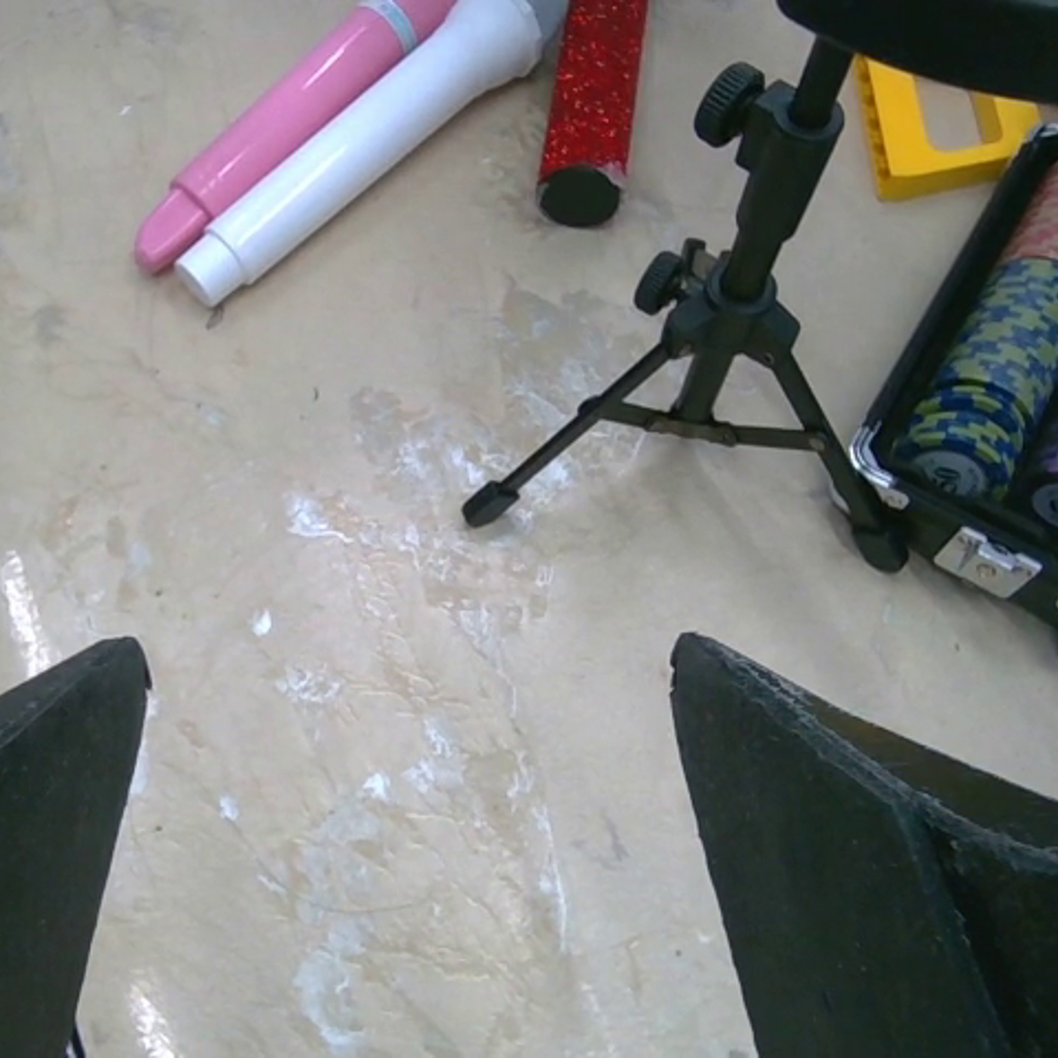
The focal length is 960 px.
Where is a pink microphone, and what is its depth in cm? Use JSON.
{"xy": [203, 181], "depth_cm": 42.6}
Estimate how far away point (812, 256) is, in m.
0.429
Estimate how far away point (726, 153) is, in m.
0.457
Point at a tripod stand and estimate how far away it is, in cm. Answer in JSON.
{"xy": [728, 320], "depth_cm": 30.8}
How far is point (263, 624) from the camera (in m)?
0.371
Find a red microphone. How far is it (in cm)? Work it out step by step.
Position in the image: (598, 56)
Edge pixels: (552, 104), (633, 117)
Apparent size = sqrt((633 - 552)**2 + (117 - 104)**2) = 82 px
Actual size ~ 3.7 cm
Depth = focal length * actual size / apparent size = 960 * 3.7 / 82 = 43.3 cm
